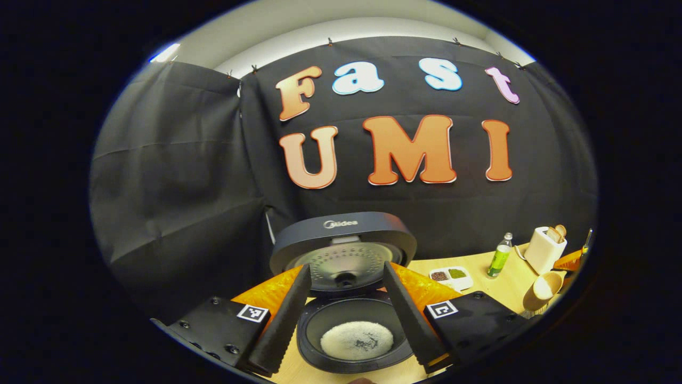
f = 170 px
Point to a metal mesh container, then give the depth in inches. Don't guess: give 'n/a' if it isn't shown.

n/a

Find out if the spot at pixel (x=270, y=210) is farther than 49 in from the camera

no

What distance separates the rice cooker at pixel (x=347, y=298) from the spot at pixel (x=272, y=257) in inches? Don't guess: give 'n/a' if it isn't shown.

~9.5 in

